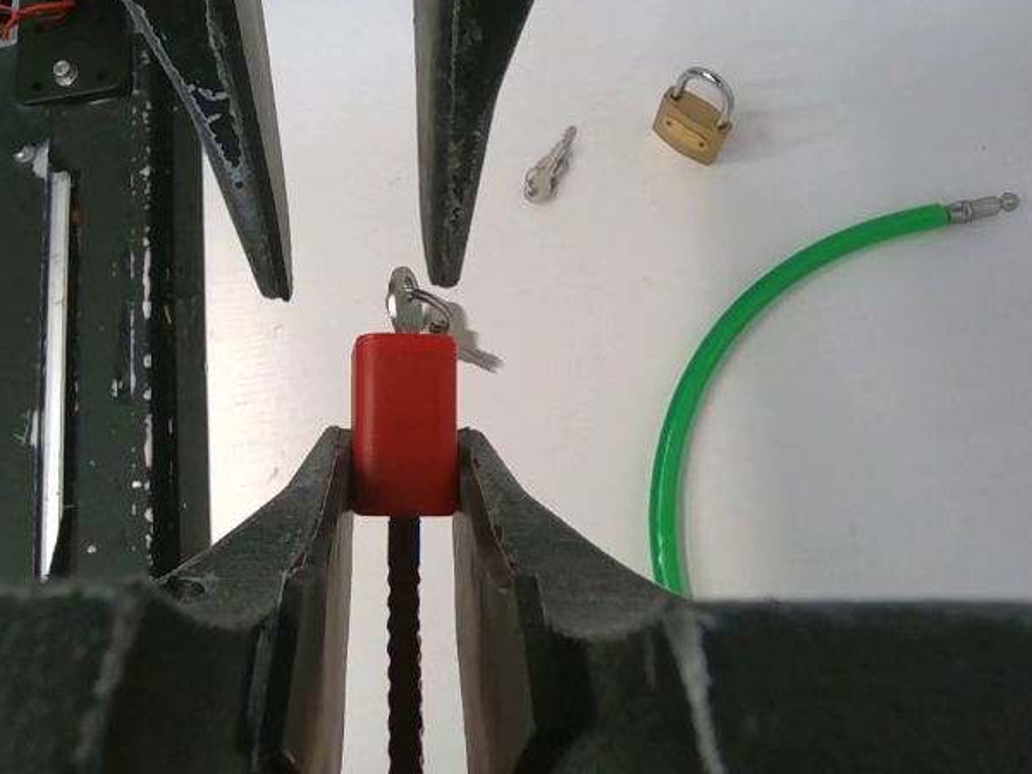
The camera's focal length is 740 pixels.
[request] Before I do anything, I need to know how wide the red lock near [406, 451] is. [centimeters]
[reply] 1.7
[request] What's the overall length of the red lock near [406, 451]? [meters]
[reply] 0.030
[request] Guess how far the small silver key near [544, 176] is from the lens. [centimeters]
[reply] 39.0
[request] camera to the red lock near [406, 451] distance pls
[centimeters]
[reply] 12.1
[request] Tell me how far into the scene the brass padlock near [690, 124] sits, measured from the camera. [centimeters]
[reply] 36.8
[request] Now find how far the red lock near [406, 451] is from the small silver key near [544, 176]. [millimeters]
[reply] 299
